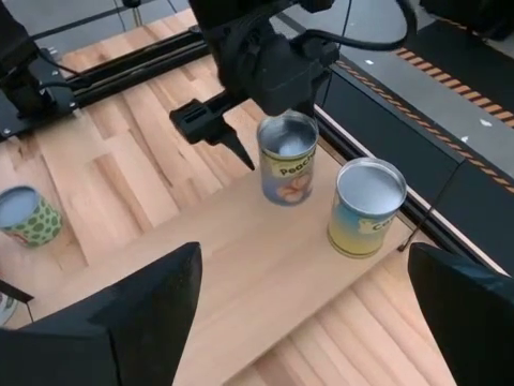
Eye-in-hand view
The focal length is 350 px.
the can at column 372, row 183 left-right offset from the gripper axis: 83 mm right
remaining stroke from fingertips to the can at column 372, row 183: 230 mm
